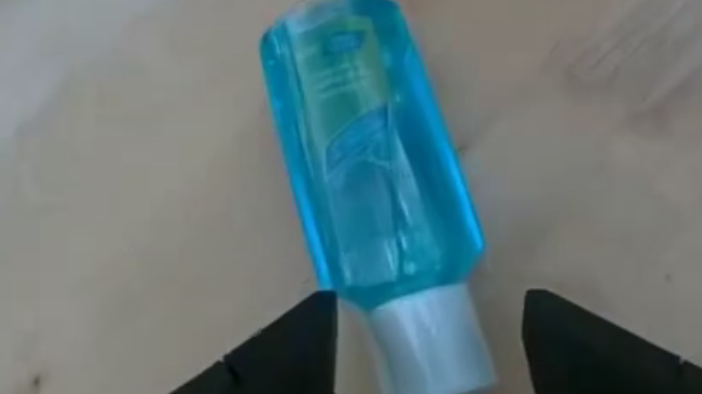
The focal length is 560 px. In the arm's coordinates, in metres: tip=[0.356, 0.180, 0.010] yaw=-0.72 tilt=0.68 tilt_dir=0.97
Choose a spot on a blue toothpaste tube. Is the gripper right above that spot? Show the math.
Blue toothpaste tube: pixel (372, 154)
Where the gripper would land: (427, 308)
Gap right in the image ≈ -0.009 m
Gap up in the image ≈ 0.029 m
Image right, in the arm's axes = (cos(yaw), sin(yaw)) = (cos(-0.72), sin(-0.72)) = (0.752, -0.659)
Image up, in the arm's axes = (-sin(yaw), cos(yaw)) = (0.659, 0.752)
Move = gap right × image right + gap up × image up = -0.009 × (0.752, -0.659) + 0.029 × (0.659, 0.752) = (0.012, 0.028) m
New position = tip + move = (0.356, 0.180) + (0.012, 0.028) = (0.368, 0.208) m
Distance to move = √(0.012² + 0.028²) = 0.030 m
Lined up (within 0.02 m)? 0.030 ≥ 0.02, so no
